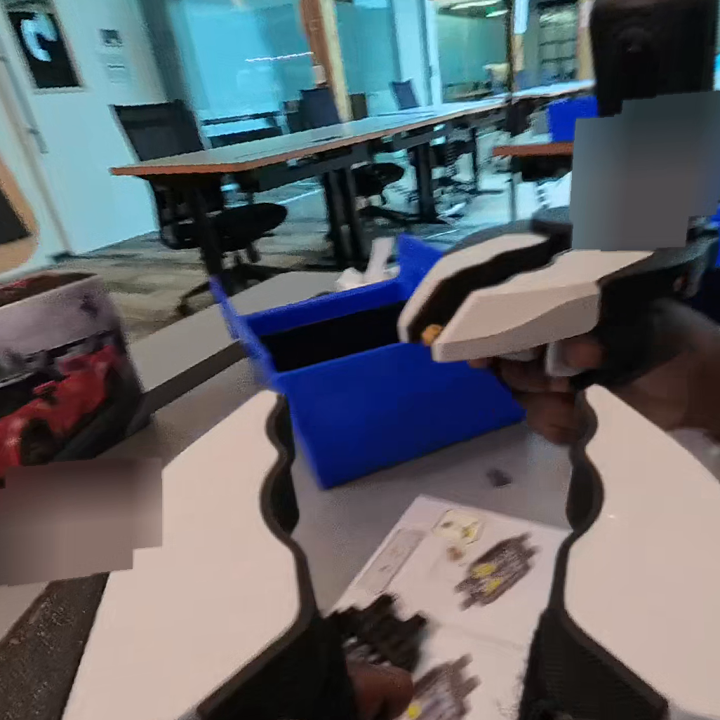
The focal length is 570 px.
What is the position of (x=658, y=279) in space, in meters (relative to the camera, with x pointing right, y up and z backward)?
(0.101, 0.026, -0.182)

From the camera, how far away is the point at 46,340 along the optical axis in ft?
1.545

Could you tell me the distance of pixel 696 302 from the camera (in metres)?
0.514

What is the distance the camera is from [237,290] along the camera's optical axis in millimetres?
3245

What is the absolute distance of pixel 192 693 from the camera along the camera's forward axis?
0.063 m

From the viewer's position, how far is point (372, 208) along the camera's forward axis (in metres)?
4.370

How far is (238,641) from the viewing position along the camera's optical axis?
0.069 meters

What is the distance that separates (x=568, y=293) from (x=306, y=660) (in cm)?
13.9

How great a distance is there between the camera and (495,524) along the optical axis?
34.6cm

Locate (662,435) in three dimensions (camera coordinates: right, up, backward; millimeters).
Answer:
(58, -14, -99)

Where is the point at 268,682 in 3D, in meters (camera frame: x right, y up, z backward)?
(-0.011, -0.039, -0.065)

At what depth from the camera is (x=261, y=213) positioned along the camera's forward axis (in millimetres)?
3057

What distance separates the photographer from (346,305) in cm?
65.8
